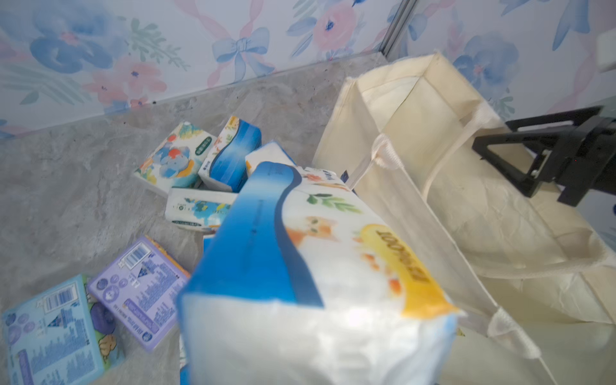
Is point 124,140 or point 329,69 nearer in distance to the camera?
point 124,140

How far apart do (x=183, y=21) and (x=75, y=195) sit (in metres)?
0.38

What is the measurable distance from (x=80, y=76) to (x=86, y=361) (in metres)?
0.47

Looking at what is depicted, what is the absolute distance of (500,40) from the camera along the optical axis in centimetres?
50.3

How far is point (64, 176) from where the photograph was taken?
412 millimetres

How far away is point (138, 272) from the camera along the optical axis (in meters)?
0.33

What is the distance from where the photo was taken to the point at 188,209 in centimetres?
34.9

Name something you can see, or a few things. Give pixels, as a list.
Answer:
- blue-and-white tissue pack [316,266]

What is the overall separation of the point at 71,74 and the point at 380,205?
59.5 cm

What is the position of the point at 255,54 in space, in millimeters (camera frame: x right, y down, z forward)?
(-124, -340, 553)

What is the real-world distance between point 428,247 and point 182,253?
15.96 inches

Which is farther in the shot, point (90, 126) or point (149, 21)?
point (90, 126)

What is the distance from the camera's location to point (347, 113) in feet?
0.85

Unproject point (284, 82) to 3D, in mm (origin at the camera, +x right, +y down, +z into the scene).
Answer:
(-53, -295, 598)

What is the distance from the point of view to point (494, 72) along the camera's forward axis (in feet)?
1.75

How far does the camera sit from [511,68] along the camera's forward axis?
1.648ft

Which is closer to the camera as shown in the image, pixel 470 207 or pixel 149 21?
pixel 470 207

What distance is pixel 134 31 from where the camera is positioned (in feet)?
1.32
